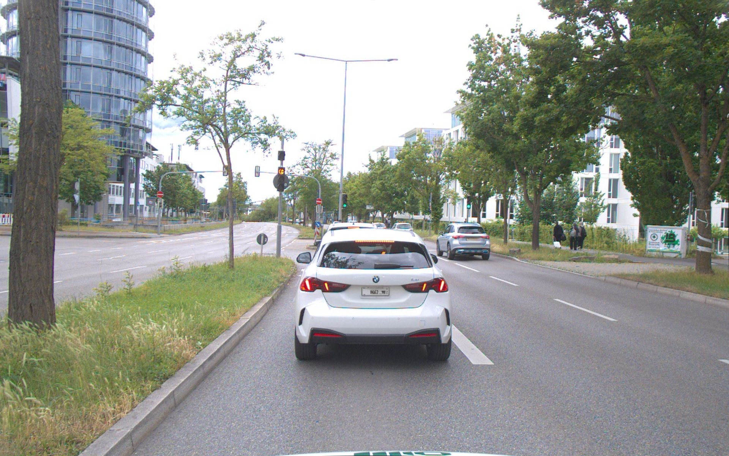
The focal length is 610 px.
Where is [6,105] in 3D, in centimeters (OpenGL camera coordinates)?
(-4091, 1267, -6892)

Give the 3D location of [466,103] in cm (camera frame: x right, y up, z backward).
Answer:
(530, 639, -3394)

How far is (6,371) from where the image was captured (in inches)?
187

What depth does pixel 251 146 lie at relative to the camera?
49.6ft

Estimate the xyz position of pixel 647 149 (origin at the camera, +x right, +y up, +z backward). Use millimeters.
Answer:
(14409, 3723, -31849)

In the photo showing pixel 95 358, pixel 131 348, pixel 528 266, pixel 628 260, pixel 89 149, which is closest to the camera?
pixel 95 358

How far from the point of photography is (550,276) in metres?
19.2

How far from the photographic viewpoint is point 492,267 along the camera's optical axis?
917 inches

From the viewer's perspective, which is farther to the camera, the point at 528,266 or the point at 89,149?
the point at 89,149

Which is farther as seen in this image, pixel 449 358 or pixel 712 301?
pixel 712 301

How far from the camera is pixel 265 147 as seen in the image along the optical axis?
594 inches

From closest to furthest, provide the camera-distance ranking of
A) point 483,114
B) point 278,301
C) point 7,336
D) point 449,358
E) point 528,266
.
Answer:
point 7,336 < point 449,358 < point 278,301 < point 528,266 < point 483,114

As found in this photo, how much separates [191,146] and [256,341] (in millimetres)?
9633

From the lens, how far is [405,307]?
21.3 feet

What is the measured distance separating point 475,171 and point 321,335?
3562 centimetres

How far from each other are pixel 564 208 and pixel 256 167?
3022cm

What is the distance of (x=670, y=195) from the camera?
32.6m

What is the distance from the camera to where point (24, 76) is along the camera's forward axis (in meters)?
6.11

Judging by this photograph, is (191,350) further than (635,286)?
No

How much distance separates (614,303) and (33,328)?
10603 millimetres

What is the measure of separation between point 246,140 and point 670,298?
10.6 meters

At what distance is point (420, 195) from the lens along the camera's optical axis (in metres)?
68.6

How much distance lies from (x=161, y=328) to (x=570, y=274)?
1591 centimetres
